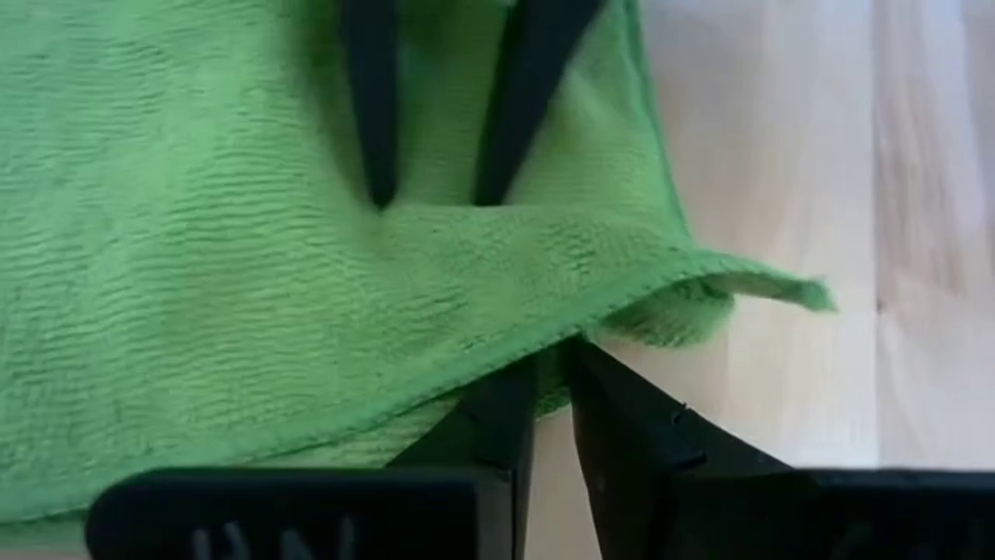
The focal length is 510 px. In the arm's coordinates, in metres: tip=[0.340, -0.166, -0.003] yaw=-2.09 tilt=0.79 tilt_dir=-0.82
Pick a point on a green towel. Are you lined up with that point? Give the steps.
Green towel: pixel (254, 324)
Where the gripper would land, going straight down: (545, 375)
Gap right in the picture ≈ -0.061 m
Gap up in the picture ≈ 0.006 m
Picture right, in the arm's axes = (cos(yaw), sin(yaw)) = (cos(-2.09), sin(-2.09)) = (-0.496, -0.868)
Picture up, in the arm's axes = (-sin(yaw), cos(yaw)) = (0.868, -0.496)
Move = gap right · picture right + gap up · picture up = -0.061 · (-0.496, -0.868) + 0.006 · (0.868, -0.496) = (0.035, 0.050) m
Target = tip + move = (0.340, -0.166) + (0.035, 0.050) = (0.375, -0.116) m
Length of the move = √(0.035² + 0.050²) = 0.061 m
Lined up (within 0.02 m)? 0.061 ≥ 0.02, so no
